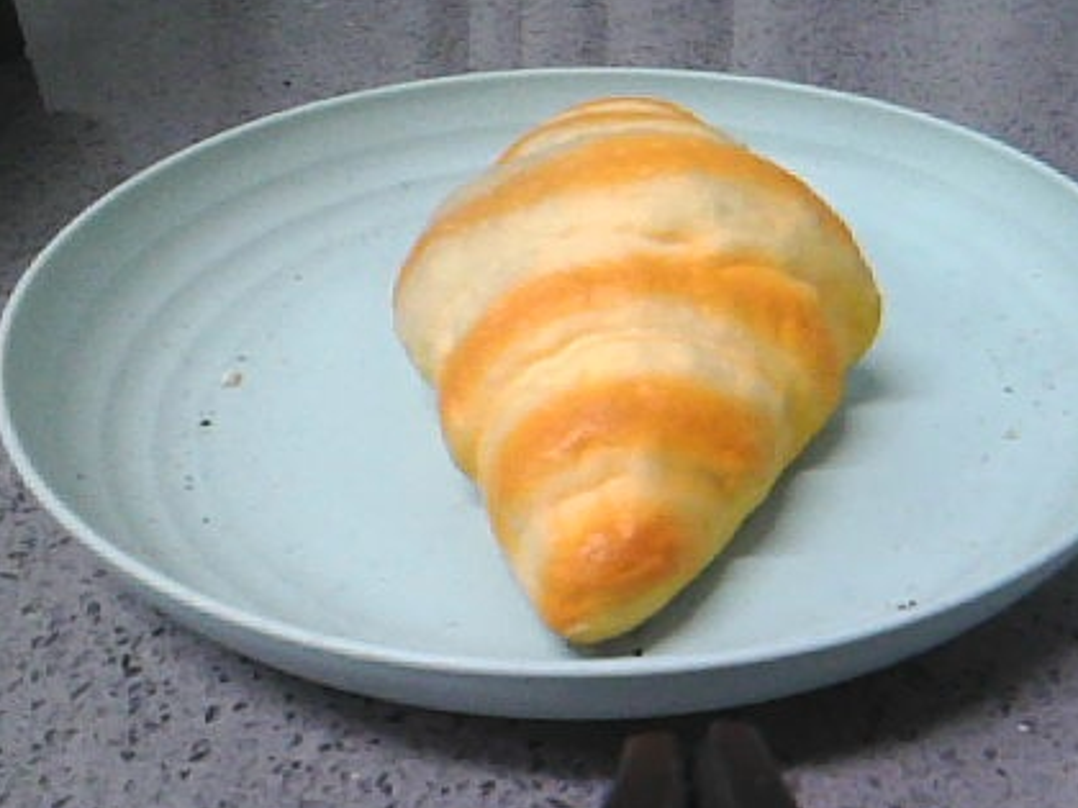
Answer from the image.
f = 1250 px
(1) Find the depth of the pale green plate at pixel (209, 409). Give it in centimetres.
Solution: About 23.7 centimetres
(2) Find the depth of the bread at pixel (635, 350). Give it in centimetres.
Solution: About 19.3 centimetres
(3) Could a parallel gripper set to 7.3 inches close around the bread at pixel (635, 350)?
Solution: Yes
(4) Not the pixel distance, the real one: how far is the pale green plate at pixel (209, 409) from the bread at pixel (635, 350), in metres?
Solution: About 0.093 metres
